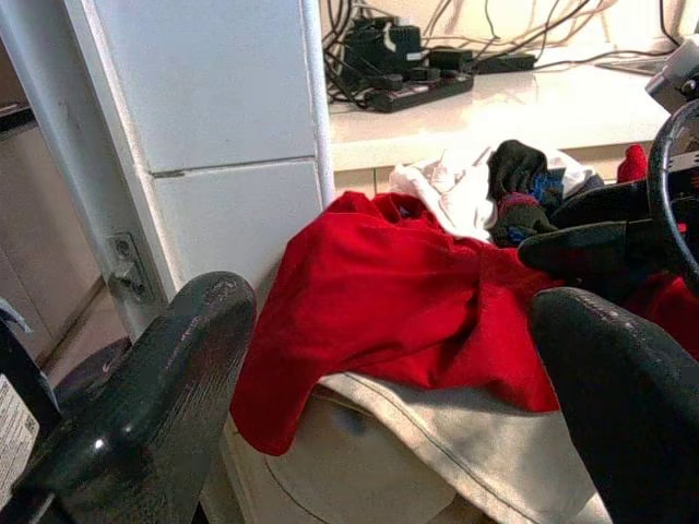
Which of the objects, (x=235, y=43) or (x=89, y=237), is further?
(x=89, y=237)

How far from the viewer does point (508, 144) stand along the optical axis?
409 millimetres

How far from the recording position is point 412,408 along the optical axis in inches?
9.73

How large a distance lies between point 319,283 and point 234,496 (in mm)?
360

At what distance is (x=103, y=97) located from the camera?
0.279m

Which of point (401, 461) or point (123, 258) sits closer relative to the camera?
point (401, 461)

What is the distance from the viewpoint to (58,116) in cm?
27.8

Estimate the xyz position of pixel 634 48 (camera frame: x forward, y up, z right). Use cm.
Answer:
(101.4, 50.4, 65.5)

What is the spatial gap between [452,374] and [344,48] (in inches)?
31.34

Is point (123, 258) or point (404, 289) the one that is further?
point (123, 258)

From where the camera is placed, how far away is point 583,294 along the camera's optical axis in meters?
0.089

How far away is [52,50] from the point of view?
0.262 m

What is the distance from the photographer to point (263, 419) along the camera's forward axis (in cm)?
28.1

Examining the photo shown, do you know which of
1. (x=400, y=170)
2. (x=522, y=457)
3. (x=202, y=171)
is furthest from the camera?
(x=400, y=170)

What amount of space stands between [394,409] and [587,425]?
171mm

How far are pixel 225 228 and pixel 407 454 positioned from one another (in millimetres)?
211

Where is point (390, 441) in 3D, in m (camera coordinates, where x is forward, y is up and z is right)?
(0.247, -0.099, 0.021)

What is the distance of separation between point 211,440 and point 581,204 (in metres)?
0.276

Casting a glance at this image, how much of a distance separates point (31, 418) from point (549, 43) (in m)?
1.155

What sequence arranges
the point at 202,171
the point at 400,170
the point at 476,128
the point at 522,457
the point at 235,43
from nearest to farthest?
1. the point at 522,457
2. the point at 235,43
3. the point at 202,171
4. the point at 400,170
5. the point at 476,128

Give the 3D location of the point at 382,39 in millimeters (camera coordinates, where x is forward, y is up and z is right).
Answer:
(846, 435, 59)

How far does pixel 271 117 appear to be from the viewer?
307mm

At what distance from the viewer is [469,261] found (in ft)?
0.940
